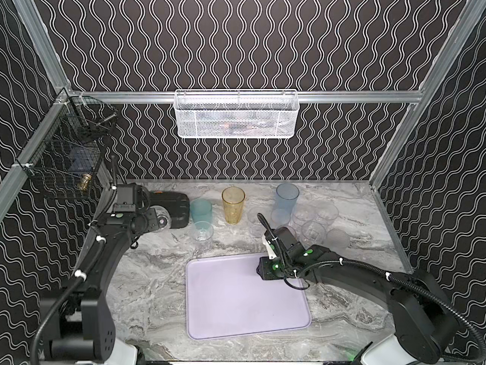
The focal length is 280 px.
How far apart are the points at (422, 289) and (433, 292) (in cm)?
4.9
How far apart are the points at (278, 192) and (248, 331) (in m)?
0.473
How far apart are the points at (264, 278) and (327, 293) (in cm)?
27.2
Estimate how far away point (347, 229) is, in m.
1.068
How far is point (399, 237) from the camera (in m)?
1.097
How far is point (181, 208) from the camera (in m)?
1.070
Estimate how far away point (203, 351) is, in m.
0.807
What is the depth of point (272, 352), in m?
0.805
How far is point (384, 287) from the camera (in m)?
0.486
